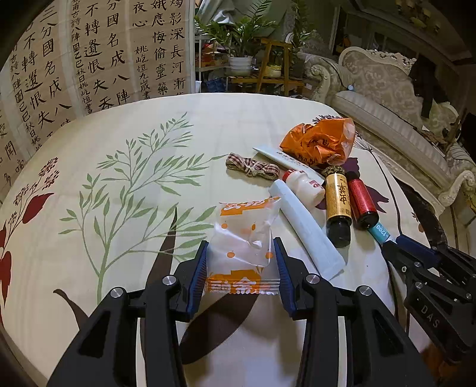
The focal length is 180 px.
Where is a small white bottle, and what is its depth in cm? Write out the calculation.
Position in the image: (308, 190)
Edge pixels: (290, 169), (319, 203)
Span in the image = √((319 - 290)² + (203 - 169)²) = 45 px
Actual span ≈ 4.0 cm
Depth = focal length × actual span / span in the image = 180 × 4.0 / 45 = 16.0 cm
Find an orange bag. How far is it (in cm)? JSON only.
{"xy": [326, 141], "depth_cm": 17.2}
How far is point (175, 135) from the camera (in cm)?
23.4
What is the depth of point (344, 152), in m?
0.170
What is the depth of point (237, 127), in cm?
25.2
